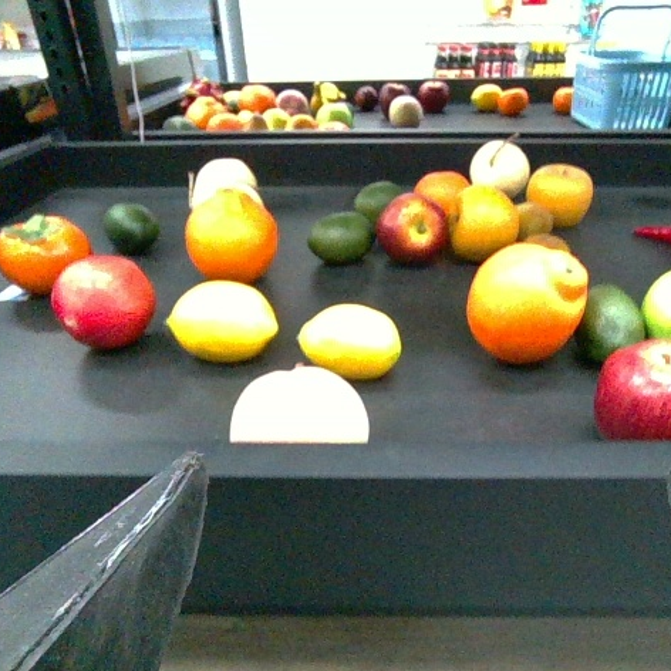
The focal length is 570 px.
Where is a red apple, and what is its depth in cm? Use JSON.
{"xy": [663, 390], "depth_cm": 33.1}
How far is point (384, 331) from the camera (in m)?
0.449
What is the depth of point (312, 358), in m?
0.459
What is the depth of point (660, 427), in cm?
32.7
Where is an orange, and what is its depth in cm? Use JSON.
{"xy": [530, 290], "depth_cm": 43.5}
